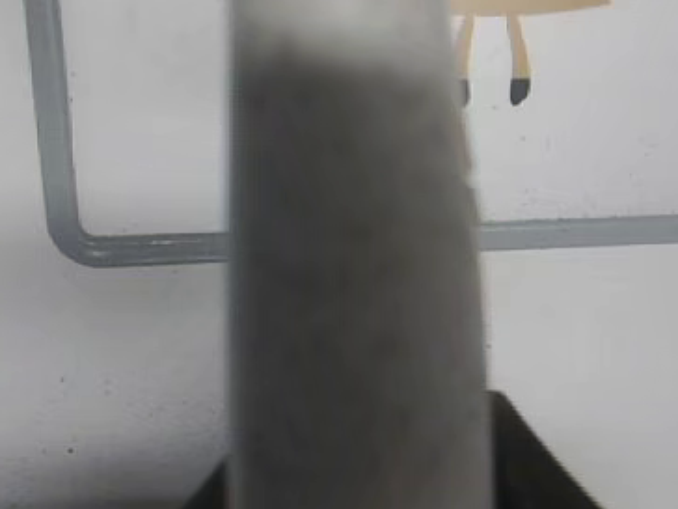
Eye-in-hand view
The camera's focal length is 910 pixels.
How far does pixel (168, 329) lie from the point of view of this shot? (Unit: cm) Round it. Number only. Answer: 25
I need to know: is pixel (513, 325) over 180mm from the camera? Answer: Yep
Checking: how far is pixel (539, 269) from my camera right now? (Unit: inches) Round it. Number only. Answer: 10
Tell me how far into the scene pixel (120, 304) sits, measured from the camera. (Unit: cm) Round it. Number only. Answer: 25
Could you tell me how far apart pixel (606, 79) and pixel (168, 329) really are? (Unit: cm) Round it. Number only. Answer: 13
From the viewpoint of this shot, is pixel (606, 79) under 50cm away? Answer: Yep
